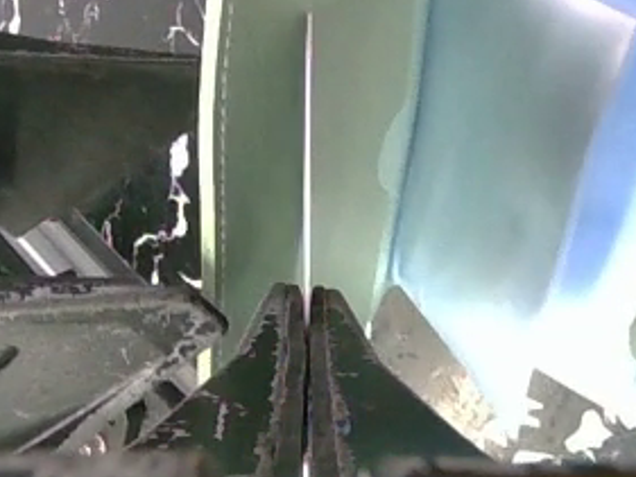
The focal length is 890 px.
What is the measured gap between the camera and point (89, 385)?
0.157m

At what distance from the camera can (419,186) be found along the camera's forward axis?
0.704 ft

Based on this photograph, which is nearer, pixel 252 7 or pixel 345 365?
pixel 345 365

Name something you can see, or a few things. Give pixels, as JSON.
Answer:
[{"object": "thin credit card", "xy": [308, 129]}]

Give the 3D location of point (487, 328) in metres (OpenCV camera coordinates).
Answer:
(0.042, 0.022, 0.220)

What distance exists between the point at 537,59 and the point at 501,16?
12 mm

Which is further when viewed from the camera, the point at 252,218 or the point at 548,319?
the point at 548,319

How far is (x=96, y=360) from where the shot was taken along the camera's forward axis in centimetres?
15.3

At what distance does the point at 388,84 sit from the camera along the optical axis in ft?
0.635

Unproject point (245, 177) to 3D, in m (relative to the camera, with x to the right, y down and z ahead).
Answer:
(-0.013, -0.011, 0.157)

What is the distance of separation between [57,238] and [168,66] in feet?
0.535

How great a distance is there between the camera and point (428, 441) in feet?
0.278

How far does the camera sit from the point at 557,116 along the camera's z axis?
0.189 metres

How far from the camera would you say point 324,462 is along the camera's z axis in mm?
79

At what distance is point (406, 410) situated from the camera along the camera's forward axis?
0.093 metres

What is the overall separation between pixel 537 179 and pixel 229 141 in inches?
3.12

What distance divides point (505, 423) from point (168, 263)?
143 millimetres
